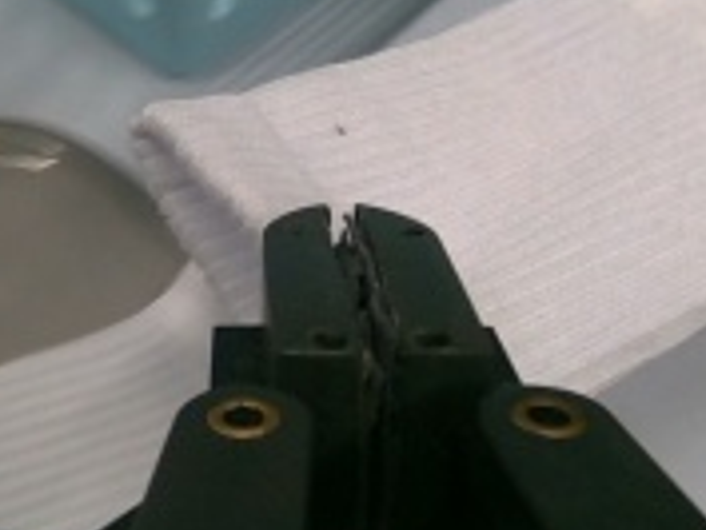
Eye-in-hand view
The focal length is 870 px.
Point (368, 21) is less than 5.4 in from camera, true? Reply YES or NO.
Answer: NO
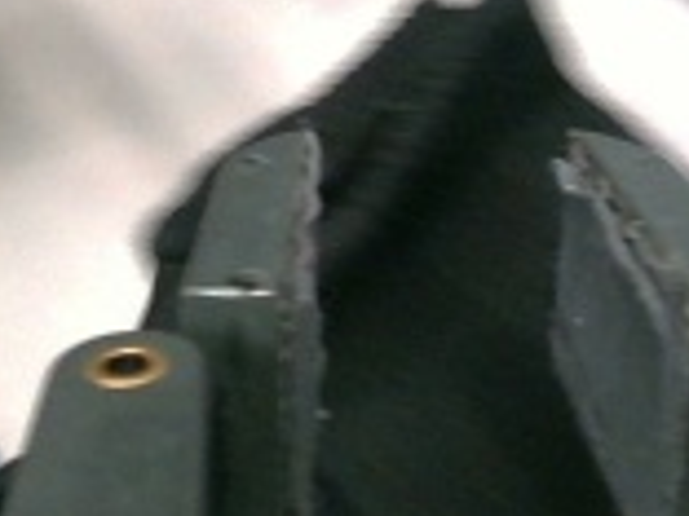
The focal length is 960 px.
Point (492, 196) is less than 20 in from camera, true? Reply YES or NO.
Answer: YES
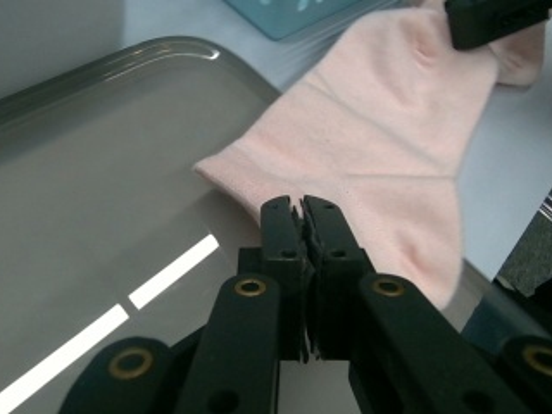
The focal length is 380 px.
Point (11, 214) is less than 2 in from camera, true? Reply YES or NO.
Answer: NO
